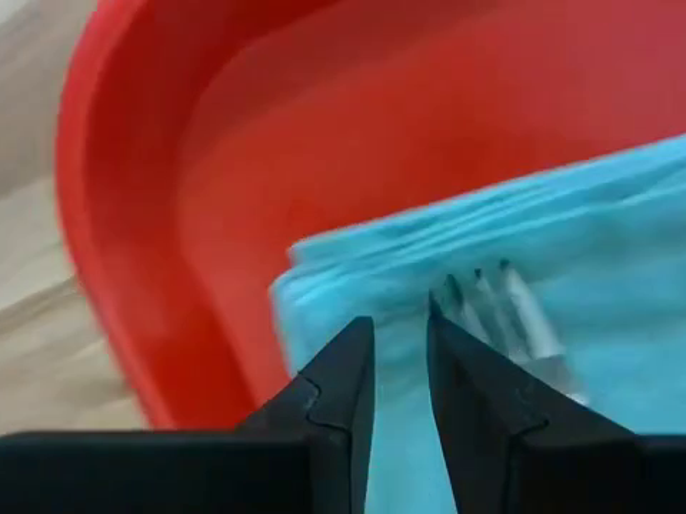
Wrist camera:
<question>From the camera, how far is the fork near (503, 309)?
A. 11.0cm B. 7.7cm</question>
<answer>A.</answer>
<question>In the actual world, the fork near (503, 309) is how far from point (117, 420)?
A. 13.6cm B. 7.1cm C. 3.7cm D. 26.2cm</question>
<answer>A.</answer>
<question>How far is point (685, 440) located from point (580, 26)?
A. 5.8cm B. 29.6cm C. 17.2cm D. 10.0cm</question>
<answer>D.</answer>
